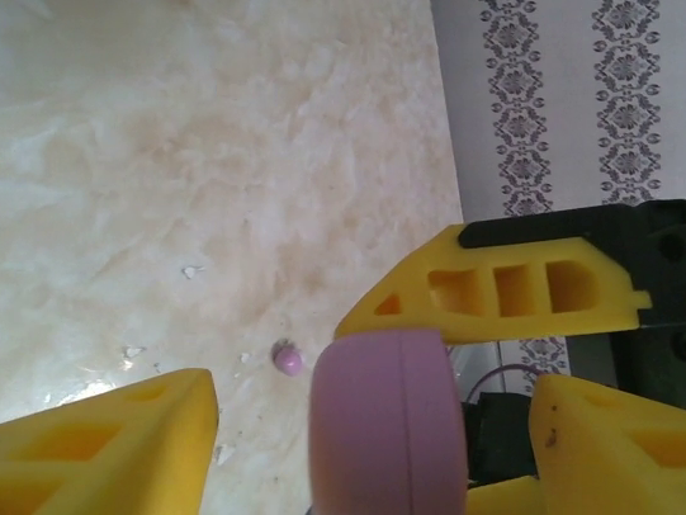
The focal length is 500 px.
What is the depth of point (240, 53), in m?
0.318
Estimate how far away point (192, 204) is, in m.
0.284
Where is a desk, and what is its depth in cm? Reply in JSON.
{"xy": [164, 97], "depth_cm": 26.8}
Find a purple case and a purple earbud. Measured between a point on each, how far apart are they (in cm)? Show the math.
Purple case: pixel (386, 428), depth ≈ 8.1 cm
Purple earbud: pixel (285, 357), depth ≈ 34.9 cm
Difference in the image plane ≈ 9.0 cm
Depth difference = 34.9 - 8.1 = 26.8 cm
Distance = sqrt(difference in the image plane^2 + depth difference^2) = sqrt(9.0^2 + 26.8^2) = 28.3 cm
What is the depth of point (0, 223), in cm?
19.9
